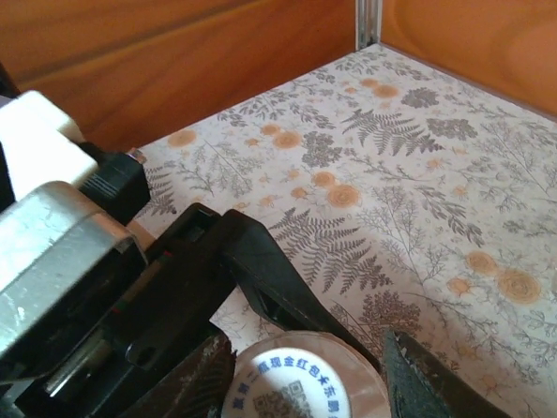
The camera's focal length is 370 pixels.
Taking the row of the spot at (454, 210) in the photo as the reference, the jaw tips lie below it.
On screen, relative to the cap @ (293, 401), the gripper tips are higher.
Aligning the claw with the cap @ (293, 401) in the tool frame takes 0.4 centimeters left and 0.1 centimeters down.
